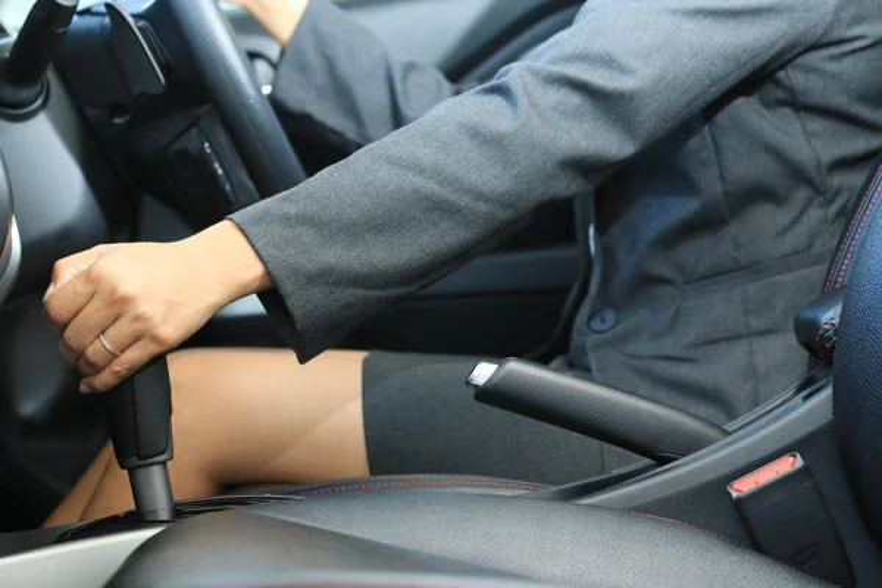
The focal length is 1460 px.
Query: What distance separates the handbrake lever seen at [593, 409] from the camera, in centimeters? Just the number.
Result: 115.3
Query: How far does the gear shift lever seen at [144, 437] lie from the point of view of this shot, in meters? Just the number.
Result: 1.154
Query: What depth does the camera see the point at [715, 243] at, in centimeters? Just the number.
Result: 142.0
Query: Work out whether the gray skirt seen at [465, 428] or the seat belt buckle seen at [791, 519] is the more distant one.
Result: gray skirt
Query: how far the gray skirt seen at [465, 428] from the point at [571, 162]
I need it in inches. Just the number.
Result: 12.8
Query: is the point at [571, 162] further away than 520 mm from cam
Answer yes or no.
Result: yes
